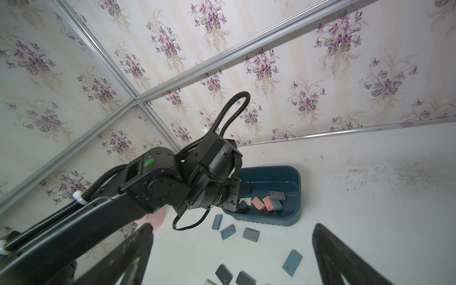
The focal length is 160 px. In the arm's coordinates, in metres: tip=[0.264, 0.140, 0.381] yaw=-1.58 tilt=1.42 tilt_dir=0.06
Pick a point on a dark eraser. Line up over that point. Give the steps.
Dark eraser: pixel (222, 273)
Where the gripper would land: below the image
Error right in the image ≈ -0.202 m
Error up in the image ≈ 0.104 m
Image right, in the arm's axes = (cos(yaw), sin(yaw)) = (cos(-1.58), sin(-1.58)) = (-0.009, -1.000)
Image up, in the arm's axes = (-sin(yaw), cos(yaw)) = (1.000, -0.009)
Move = error right × image right + error up × image up = -0.202 × (-0.009, -1.000) + 0.104 × (1.000, -0.009) = (0.106, 0.201) m
Goal = tip + move = (0.264, 0.140) + (0.106, 0.201) = (0.370, 0.341) m
Length of the move = √(0.106² + 0.201²) = 0.227 m
Lined up before the move (within 0.02 m)? 0.227 ≥ 0.02, so no
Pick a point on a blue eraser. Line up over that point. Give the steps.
Blue eraser: pixel (293, 259)
Where the gripper would land: below the image
Error right in the image ≈ -0.012 m
Error up in the image ≈ 0.107 m
Image right, in the arm's axes = (cos(yaw), sin(yaw)) = (cos(-1.58), sin(-1.58)) = (-0.009, -1.000)
Image up, in the arm's axes = (-sin(yaw), cos(yaw)) = (1.000, -0.009)
Move = error right × image right + error up × image up = -0.012 × (-0.009, -1.000) + 0.107 × (1.000, -0.009) = (0.107, 0.011) m
Goal = tip + move = (0.264, 0.140) + (0.107, 0.011) = (0.371, 0.151) m
Length of the move = √(0.107² + 0.011²) = 0.108 m
Lined up before the move (within 0.02 m)? 0.108 ≥ 0.02, so no
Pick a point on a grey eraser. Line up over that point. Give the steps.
Grey eraser: pixel (250, 235)
Where the gripper would land: below the image
Error right in the image ≈ -0.112 m
Error up in the image ≈ 0.180 m
Image right, in the arm's axes = (cos(yaw), sin(yaw)) = (cos(-1.58), sin(-1.58)) = (-0.009, -1.000)
Image up, in the arm's axes = (-sin(yaw), cos(yaw)) = (1.000, -0.009)
Move = error right × image right + error up × image up = -0.112 × (-0.009, -1.000) + 0.180 × (1.000, -0.009) = (0.181, 0.110) m
Goal = tip + move = (0.264, 0.140) + (0.181, 0.110) = (0.445, 0.250) m
Length of the move = √(0.181² + 0.110²) = 0.212 m
Lined up before the move (within 0.02 m)? 0.212 ≥ 0.02, so no
